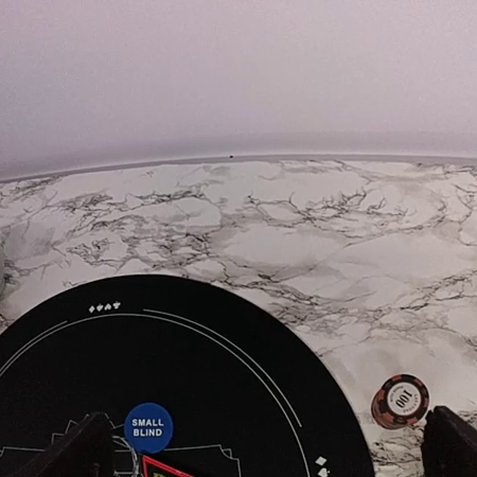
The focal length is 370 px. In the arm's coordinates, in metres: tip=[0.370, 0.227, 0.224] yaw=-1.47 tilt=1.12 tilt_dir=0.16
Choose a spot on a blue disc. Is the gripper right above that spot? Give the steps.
Blue disc: pixel (148, 424)
Going straight down, the gripper lands at: (300, 475)
Offset right in the image ≈ -0.134 m
Offset up in the image ≈ 0.044 m
Image right, in the arm's axes = (cos(yaw), sin(yaw)) = (cos(-1.47), sin(-1.47)) = (0.101, -0.995)
Image up, in the arm's axes = (-sin(yaw), cos(yaw)) = (0.995, 0.101)
Move = offset right × image right + offset up × image up = -0.134 × (0.101, -0.995) + 0.044 × (0.995, 0.101) = (0.030, 0.138) m
Goal = tip + move = (0.370, 0.227) + (0.030, 0.138) = (0.400, 0.365) m
Length of the move = √(0.030² + 0.138²) = 0.141 m
Lined up (within 0.02 m)? 0.141 ≥ 0.02, so no
